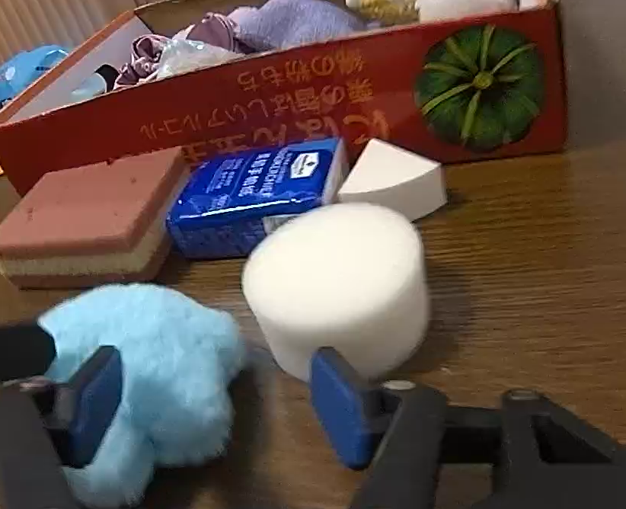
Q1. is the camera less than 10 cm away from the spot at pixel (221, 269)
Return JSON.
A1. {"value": false}

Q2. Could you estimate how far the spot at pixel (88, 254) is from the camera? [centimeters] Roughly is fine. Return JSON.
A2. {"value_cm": 25}

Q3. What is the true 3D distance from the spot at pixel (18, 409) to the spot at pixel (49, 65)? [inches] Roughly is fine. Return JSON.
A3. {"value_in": 20}

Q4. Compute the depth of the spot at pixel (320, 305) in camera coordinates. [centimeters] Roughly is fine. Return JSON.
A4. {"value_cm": 17}

